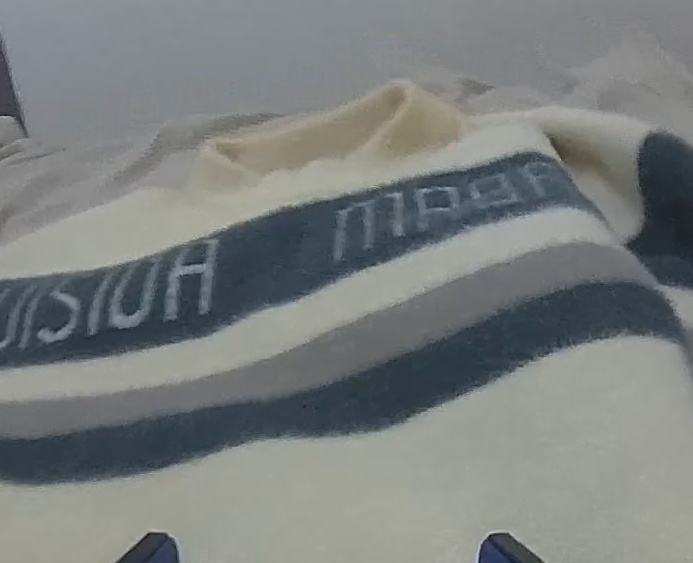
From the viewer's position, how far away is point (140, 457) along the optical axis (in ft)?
0.74

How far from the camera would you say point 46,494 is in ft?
0.71

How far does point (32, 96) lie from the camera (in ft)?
4.84

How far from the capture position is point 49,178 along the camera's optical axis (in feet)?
2.24

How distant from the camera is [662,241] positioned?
30.2 centimetres

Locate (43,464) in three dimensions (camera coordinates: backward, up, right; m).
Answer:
(-0.230, -0.059, -0.101)

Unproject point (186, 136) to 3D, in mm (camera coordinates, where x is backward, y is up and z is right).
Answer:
(-726, 146, -158)

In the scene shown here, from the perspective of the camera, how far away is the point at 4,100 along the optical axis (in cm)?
153.3

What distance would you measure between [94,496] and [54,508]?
0.53 inches

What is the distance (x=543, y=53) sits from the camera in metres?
1.05

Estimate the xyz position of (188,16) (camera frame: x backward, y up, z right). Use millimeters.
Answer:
(-1259, 477, -276)

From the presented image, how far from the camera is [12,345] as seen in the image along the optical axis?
30.0cm

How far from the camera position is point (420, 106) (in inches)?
18.01
